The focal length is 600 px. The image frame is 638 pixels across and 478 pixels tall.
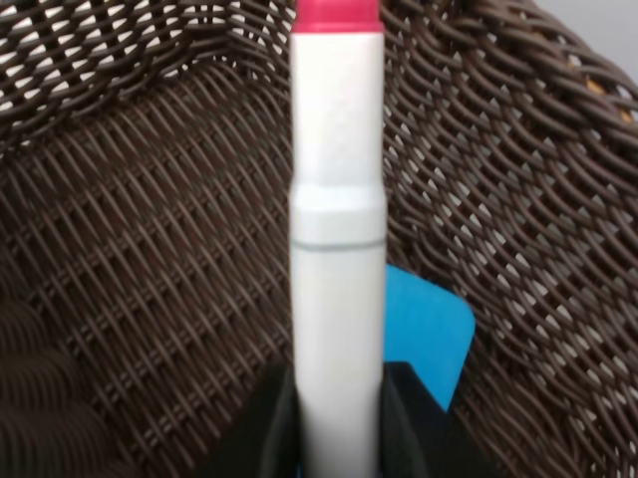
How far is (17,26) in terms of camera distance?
0.247 metres

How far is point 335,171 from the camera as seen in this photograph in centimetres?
8.8

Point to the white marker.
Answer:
[338,230]

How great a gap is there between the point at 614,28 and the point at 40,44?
294 mm

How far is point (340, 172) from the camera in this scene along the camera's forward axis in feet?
0.289

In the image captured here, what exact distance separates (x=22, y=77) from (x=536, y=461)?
26.2 centimetres

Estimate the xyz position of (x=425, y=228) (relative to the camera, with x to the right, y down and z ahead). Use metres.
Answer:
(0.047, -0.007, 0.268)

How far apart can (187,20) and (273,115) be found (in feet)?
0.189

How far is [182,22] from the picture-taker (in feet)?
0.916

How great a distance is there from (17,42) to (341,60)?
0.215m

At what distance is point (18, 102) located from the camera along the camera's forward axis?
25.4cm

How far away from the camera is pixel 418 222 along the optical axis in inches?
10.60

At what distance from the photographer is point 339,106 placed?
8.6 centimetres

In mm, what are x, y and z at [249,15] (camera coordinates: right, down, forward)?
(-32, -105, 279)

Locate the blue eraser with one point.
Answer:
[428, 329]

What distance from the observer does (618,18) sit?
33.7 cm
